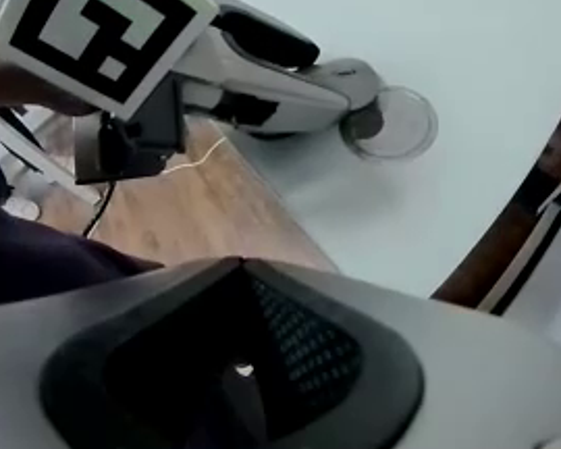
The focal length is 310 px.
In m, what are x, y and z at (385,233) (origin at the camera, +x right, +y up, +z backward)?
(0.059, -0.007, -0.182)

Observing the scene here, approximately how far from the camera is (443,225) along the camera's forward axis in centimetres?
17.4

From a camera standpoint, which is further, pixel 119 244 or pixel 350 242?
pixel 119 244

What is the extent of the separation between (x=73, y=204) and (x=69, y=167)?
0.869ft

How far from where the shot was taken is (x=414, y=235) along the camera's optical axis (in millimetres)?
177

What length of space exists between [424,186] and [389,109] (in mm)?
62

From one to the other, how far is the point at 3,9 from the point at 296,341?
139mm

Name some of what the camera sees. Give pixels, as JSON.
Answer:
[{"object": "black cable", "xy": [102, 204]}]

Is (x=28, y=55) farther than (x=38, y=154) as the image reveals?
No

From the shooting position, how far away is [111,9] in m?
0.08

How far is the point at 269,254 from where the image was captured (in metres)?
1.02

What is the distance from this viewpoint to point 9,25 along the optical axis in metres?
0.07

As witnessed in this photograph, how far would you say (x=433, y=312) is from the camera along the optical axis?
8.3cm

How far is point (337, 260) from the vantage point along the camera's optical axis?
18.5 centimetres

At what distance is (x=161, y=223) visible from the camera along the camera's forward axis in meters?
1.18

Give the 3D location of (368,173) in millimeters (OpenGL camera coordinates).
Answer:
(56, 30, -196)

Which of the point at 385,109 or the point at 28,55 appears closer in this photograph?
the point at 28,55

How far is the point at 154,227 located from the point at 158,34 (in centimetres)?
117.7
